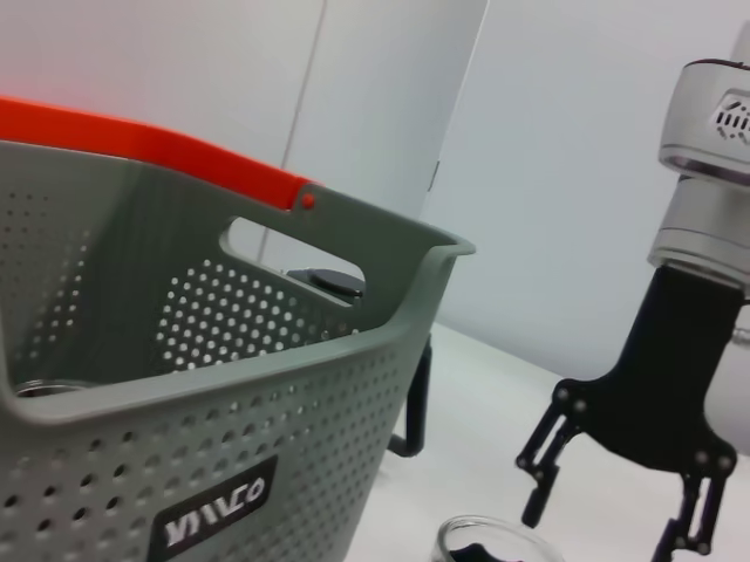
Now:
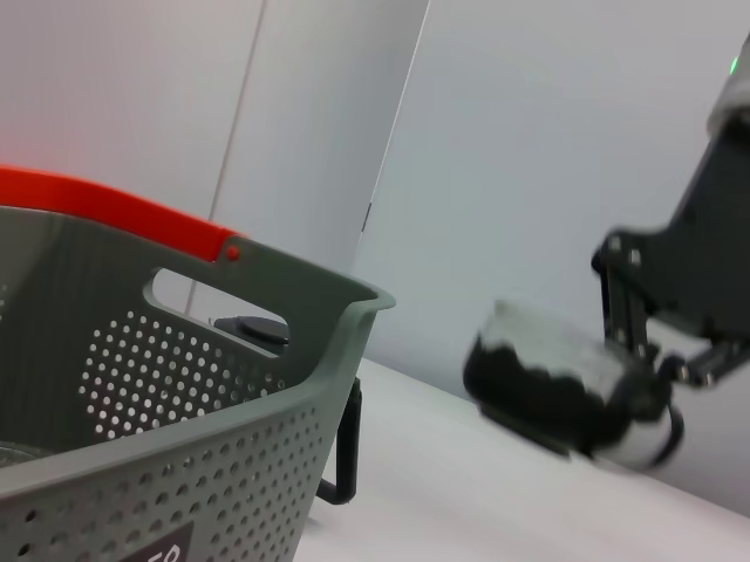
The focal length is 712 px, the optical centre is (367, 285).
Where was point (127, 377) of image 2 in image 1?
[203, 324]
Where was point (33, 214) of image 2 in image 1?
[113, 161]
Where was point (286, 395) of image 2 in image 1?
[367, 336]
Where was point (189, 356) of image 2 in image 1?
[263, 304]
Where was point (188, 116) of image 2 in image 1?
[261, 67]
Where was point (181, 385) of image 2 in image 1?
[255, 333]
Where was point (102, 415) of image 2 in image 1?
[179, 361]
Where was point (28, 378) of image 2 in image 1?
[109, 323]
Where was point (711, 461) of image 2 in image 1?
out of view
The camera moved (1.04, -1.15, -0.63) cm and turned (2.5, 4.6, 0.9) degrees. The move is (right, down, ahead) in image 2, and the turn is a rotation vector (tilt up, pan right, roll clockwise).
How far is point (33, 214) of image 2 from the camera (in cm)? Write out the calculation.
In image 1: (113, 161)
Lens distortion: small
Without the rotation = (113, 161) rotated by (-2.5, -4.6, -0.9) degrees = (47, 194)
Shift in y = 194 - 214 = -20 px
Pixels from centre = 194 - 285 = -91 px
Depth = (focal length * move down - pixels from centre * move ahead) / shift = (712 * (-1.15) - (-91) * (-0.63)) / (-20) = (-818.8 - 57.33) / (-20) = -876.13 / (-20) = 43.8 cm
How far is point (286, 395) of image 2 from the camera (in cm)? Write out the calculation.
In image 1: (367, 336)
Lens distortion: small
Without the rotation = (367, 336) rotated by (-2.5, -4.6, -0.9) degrees = (311, 368)
Shift in y = 368 - 395 = -27 px
Pixels from centre = 368 - 285 = 83 px
Depth = (focal length * move down - pixels from centre * move ahead) / shift = (712 * (-1.15) - 83 * (-0.63)) / (-27) = (-818.8 - (-52.29)) / (-27) = -766.51 / (-27) = 28.4 cm
